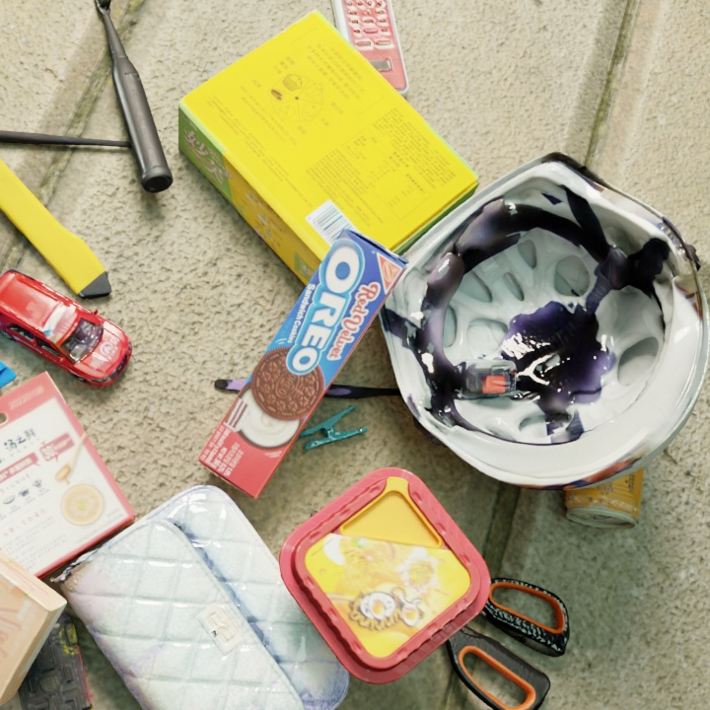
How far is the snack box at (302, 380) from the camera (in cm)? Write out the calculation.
Opposite edges: (371, 239), (215, 473)
Actual size across the view: about 20.9 cm
Size in pixels = sqrt((371 - 215)^2 + (473 - 239)^2) = 281 px
Focal length: about 900 px
Distance from the camera = focal length * actual size / size in pixels = 900 * 20.9 / 281 = 66.9 cm
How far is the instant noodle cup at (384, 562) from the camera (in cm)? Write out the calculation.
Opposite edges: (329, 503), (440, 645)
Actual size across the view: about 12.7 cm
Size in pixels = sqrt((440 - 329)^2 + (645 - 503)^2) = 180 px
Distance from the camera = focal length * actual size / size in pixels = 900 * 12.7 / 180 = 63.5 cm
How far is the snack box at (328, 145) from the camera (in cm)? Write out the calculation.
Opposite edges: (231, 64), (404, 249)
Actual size across the view: about 21.3 cm
Size in pixels = sqrt((404 - 231)^2 + (249 - 64)^2) = 253 px
Distance from the camera = focal length * actual size / size in pixels = 900 * 21.3 / 253 = 75.8 cm
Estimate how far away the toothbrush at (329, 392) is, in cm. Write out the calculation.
Opposite edges: (213, 384), (400, 394)
Actual size across the view: about 15.3 cm
Size in pixels = sqrt((400 - 213)^2 + (394 - 384)^2) = 187 px
Distance from the camera = focal length * actual size / size in pixels = 900 * 15.3 / 187 = 73.6 cm
